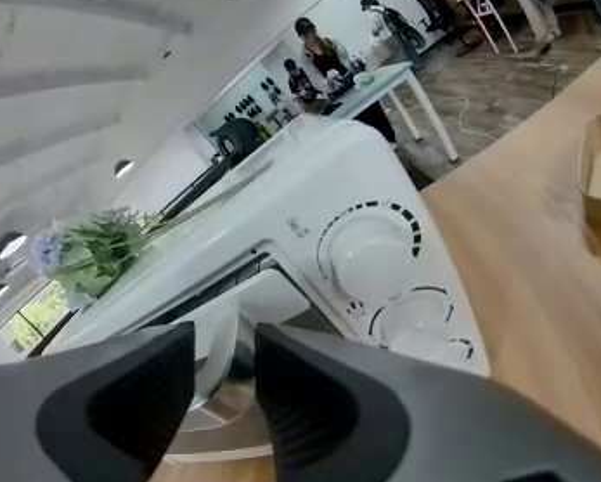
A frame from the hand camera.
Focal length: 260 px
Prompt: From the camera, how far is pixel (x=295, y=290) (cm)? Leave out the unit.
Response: 14.2

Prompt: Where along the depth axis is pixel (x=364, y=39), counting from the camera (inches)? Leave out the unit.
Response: 180.7

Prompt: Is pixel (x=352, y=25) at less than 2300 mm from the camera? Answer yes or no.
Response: no

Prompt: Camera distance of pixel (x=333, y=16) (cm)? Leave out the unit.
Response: 431.0

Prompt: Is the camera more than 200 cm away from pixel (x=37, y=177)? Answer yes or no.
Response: yes

